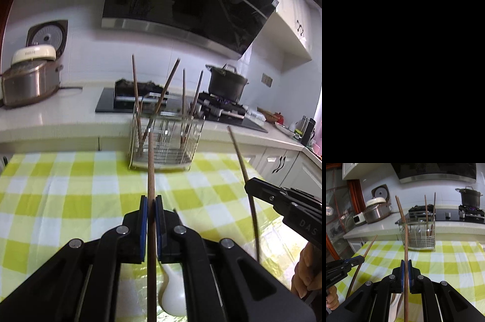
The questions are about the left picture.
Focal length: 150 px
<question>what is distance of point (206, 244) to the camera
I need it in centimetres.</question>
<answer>Around 7.1 centimetres</answer>
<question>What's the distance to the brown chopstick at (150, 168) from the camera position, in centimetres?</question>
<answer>Around 16.0 centimetres</answer>
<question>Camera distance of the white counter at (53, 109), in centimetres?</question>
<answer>Around 39.0 centimetres</answer>
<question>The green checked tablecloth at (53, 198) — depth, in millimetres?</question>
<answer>Around 243 millimetres</answer>
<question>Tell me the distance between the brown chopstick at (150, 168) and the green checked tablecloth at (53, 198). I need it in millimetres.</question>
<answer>Around 230 millimetres</answer>
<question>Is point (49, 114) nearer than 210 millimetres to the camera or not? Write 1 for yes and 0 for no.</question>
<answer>0</answer>
